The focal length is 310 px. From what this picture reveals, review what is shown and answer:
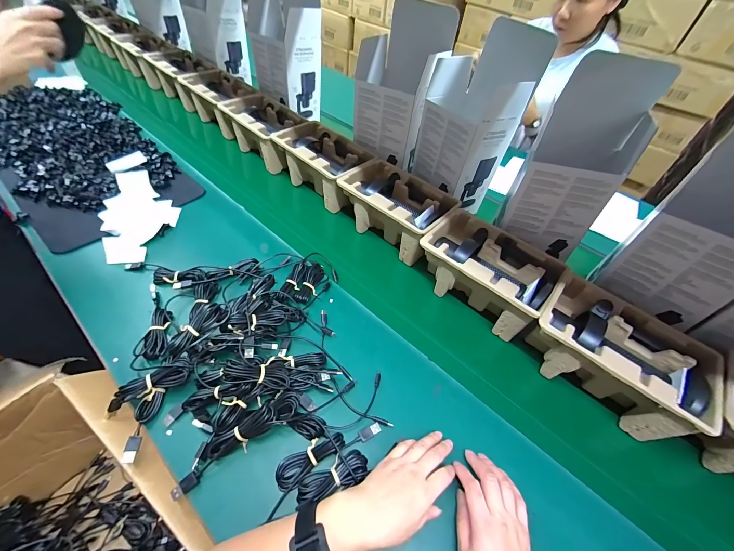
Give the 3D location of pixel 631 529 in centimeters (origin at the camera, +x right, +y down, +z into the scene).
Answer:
(32.2, 30.9, 37.5)

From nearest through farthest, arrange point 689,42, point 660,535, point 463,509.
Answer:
1. point 463,509
2. point 660,535
3. point 689,42

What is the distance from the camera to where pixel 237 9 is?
953mm

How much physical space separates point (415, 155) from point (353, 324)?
0.452 metres

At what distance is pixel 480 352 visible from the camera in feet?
1.855

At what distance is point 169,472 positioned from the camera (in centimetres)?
38.1

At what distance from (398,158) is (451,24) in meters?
0.272

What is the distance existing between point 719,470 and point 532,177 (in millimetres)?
490

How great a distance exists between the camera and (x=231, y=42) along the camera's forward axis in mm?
1001

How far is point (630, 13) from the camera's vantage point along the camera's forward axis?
4.113 feet

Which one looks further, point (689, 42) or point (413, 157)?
point (689, 42)

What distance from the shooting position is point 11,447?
46.6 cm

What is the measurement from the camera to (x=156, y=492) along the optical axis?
37.4 centimetres

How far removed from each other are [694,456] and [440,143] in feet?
2.182

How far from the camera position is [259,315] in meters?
0.484

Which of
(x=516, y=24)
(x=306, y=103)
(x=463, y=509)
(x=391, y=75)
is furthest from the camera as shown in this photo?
(x=306, y=103)

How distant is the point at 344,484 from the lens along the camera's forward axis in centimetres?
37.0

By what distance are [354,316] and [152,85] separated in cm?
114.5

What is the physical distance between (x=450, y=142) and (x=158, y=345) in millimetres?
642

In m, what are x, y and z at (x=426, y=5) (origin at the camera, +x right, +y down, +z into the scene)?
(0.120, -0.547, 0.627)

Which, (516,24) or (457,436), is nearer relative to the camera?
(457,436)

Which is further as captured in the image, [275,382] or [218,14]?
[218,14]

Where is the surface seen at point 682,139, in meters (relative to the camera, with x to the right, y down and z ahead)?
(1.407, -0.608, 1.375)
